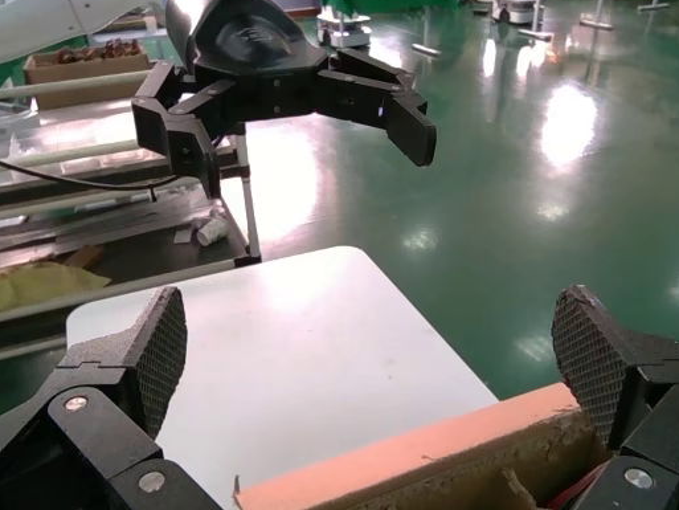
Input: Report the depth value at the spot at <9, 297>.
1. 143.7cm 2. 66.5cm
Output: 1. 143.7cm
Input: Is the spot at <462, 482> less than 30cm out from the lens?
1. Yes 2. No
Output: 2. No
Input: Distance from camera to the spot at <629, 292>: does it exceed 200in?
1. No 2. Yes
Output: 1. No
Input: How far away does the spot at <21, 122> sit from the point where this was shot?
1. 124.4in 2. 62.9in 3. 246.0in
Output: 2. 62.9in
